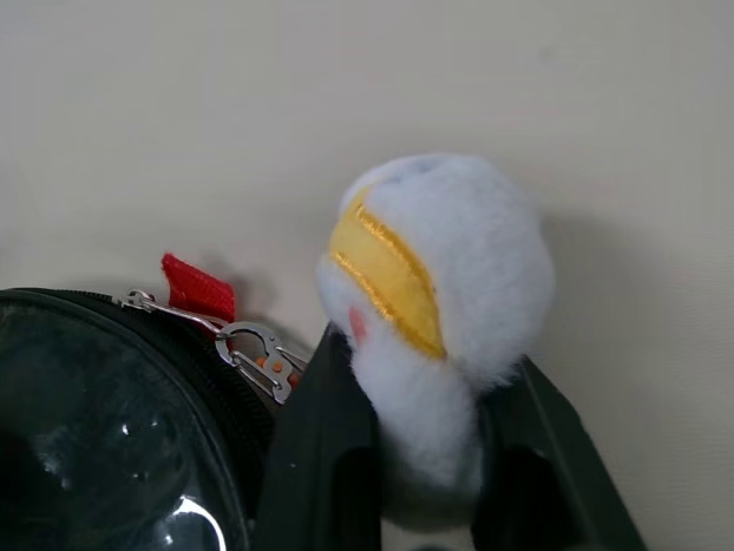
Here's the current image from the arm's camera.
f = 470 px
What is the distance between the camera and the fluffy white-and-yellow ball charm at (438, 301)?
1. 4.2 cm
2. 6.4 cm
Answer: 2
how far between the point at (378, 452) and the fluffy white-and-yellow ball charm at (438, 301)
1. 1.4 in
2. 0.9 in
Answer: 2
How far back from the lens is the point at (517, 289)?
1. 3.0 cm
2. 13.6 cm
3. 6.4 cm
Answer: 3
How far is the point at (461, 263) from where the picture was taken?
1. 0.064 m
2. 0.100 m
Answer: 1
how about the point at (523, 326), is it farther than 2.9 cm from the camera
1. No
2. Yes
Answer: 2
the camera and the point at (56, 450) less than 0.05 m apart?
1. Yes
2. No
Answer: 2
